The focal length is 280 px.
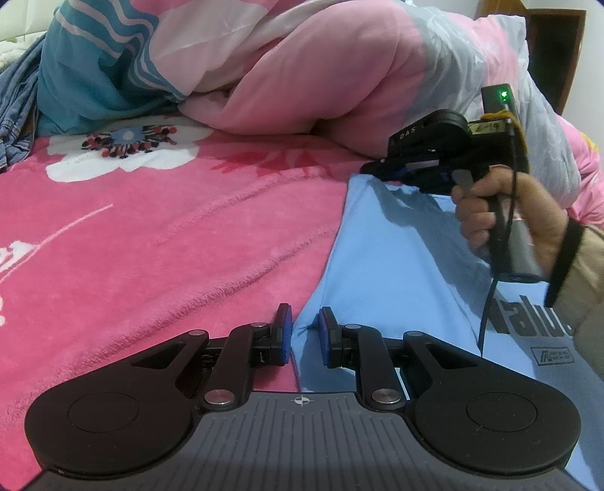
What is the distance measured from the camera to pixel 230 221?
0.207 meters

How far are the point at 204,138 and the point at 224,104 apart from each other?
0.056 m

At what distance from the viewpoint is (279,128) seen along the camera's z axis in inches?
12.76

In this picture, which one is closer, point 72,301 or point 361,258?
point 72,301

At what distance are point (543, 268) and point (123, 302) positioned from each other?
0.922ft

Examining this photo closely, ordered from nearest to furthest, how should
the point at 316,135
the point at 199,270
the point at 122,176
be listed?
the point at 199,270
the point at 122,176
the point at 316,135

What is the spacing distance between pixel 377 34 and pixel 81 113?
1.130ft

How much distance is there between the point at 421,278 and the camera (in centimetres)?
20.2

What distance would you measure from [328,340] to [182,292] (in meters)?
0.082

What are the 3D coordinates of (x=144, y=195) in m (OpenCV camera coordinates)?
(-0.135, -0.043, 0.210)

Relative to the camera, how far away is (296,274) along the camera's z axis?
181 mm

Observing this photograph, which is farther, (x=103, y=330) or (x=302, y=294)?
(x=302, y=294)

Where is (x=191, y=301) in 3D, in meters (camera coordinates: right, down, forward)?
(-0.058, 0.029, 0.136)

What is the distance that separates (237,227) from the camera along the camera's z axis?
0.204 meters

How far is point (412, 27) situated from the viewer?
203 mm

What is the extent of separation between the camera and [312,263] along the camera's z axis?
0.193 meters

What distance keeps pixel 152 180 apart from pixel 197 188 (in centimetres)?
4.7

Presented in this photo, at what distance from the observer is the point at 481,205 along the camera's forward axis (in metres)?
0.203

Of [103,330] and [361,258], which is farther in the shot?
[361,258]

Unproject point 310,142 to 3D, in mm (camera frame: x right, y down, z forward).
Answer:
(9, -139, 363)

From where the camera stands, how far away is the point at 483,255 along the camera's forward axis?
20.6cm

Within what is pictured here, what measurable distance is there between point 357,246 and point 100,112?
33.5 cm

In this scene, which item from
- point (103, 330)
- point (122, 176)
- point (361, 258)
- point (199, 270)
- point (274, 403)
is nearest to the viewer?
point (274, 403)
